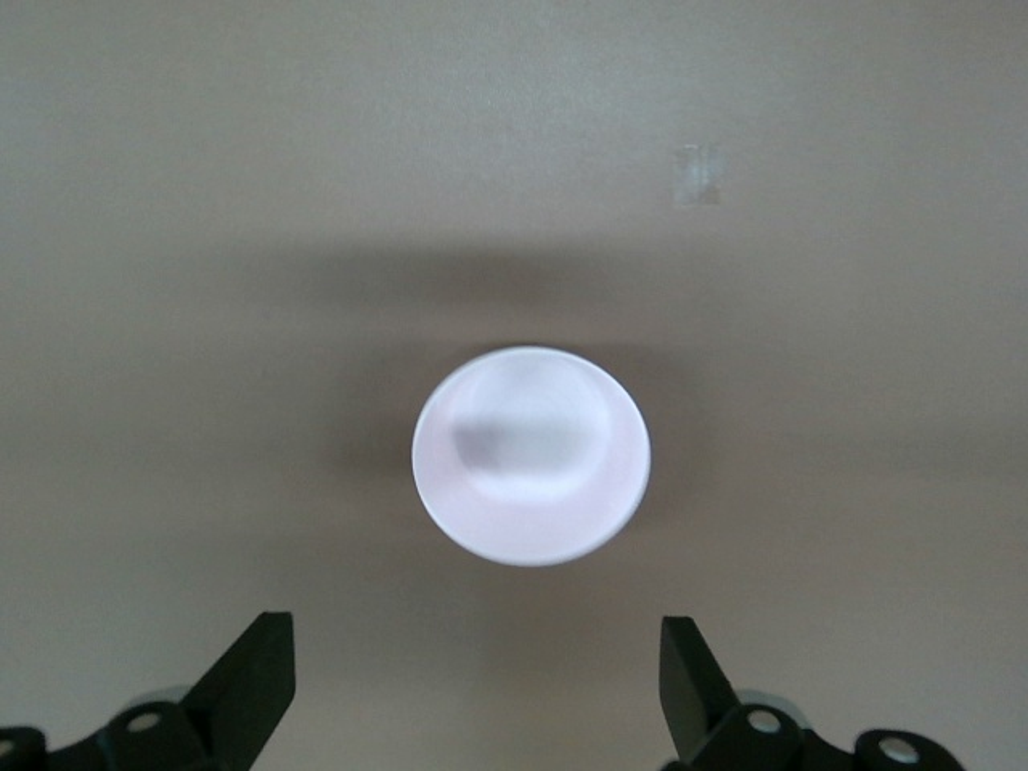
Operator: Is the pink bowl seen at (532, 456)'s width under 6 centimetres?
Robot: nope
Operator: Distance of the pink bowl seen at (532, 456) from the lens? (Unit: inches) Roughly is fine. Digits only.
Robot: 14
